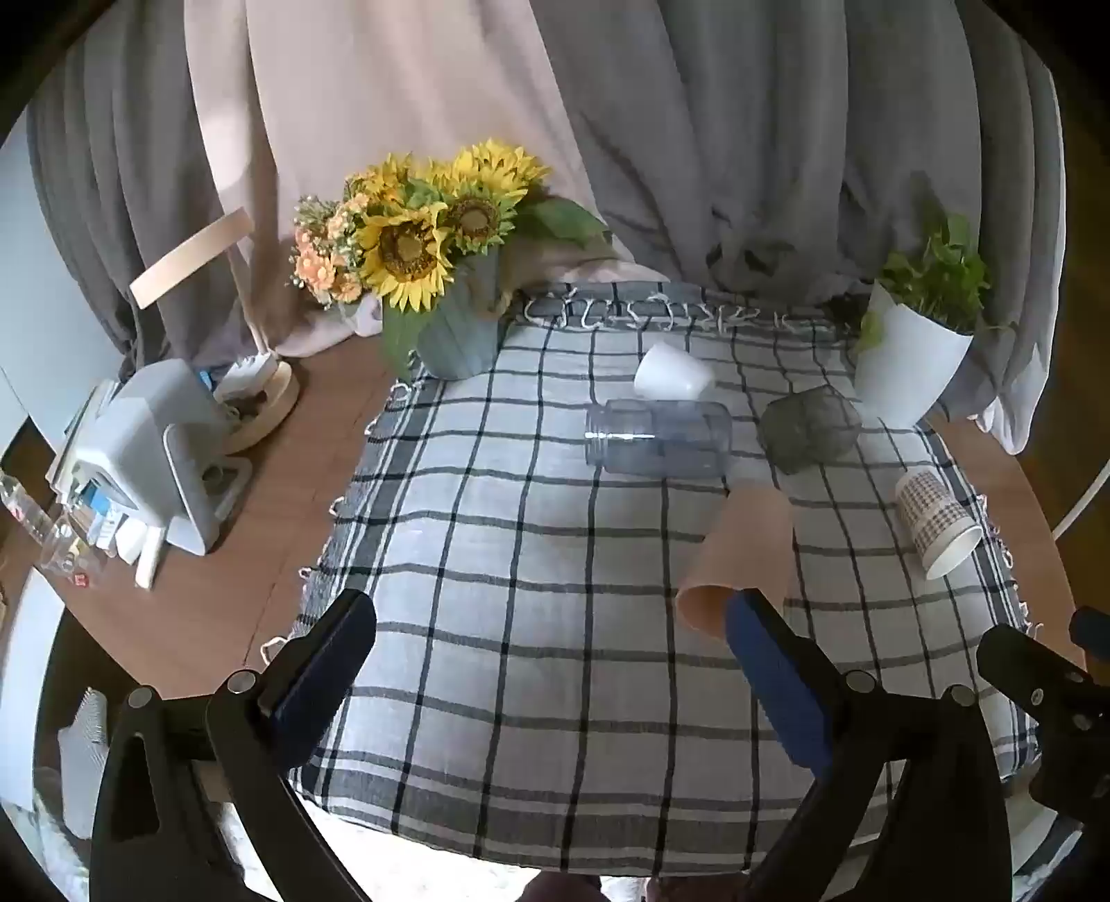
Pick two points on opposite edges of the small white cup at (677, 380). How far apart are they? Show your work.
True size ≈ 6.8 cm
Endpoints: (639, 363), (702, 392)
Apparent size = sqrt((702 - 639)^2 + (392 - 363)^2) = 69 px
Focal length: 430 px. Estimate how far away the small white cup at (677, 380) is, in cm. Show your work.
Depth = focal length * true size / apparent size = 430 * 6.8 / 69 = 42.4 cm
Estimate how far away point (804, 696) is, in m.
0.063
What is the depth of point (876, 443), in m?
0.384
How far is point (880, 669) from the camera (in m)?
0.235
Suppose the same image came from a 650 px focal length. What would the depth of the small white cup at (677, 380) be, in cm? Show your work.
Depth = focal length * true size / apparent size = 650 * 6.8 / 69 = 64.1 cm
